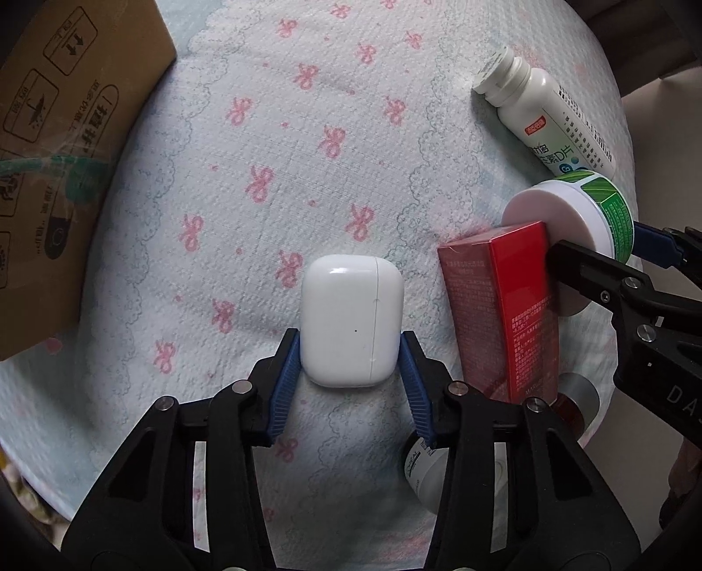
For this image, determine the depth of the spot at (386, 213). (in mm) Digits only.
120
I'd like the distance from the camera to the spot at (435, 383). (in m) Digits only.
0.082
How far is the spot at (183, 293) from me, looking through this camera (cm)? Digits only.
10.3
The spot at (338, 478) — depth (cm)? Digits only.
11.8
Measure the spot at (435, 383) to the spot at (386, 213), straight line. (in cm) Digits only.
7.5
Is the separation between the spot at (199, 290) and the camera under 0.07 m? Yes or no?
No.
